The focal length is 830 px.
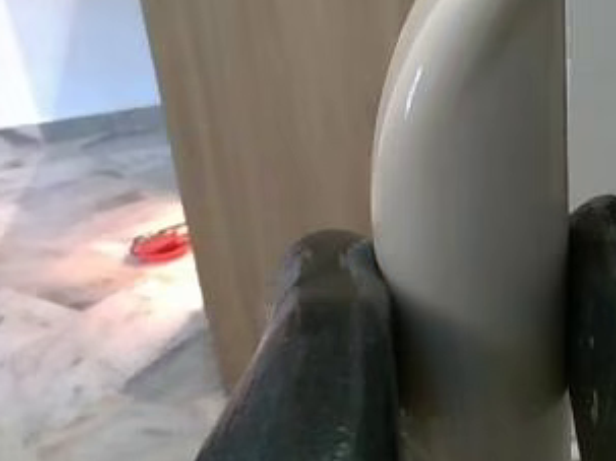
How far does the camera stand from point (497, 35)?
71mm

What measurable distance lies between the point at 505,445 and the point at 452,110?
3.9 cm

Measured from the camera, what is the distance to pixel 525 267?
8.0 cm

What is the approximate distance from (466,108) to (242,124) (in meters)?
1.19

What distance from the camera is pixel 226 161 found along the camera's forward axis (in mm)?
1268

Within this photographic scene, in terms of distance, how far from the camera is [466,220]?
0.255 ft

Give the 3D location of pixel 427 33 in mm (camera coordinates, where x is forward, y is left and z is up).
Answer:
(74, -11, 18)

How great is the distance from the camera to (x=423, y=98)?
7.5cm

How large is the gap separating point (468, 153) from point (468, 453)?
0.04m

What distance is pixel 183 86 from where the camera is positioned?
3.989ft

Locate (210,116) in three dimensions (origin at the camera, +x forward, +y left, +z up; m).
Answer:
(1.238, 0.140, 0.166)

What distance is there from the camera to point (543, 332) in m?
0.08

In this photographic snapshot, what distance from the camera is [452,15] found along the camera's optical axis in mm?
71

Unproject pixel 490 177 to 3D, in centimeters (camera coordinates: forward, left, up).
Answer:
(7.6, -1.7, 0.5)

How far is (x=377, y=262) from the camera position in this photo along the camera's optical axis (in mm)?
87
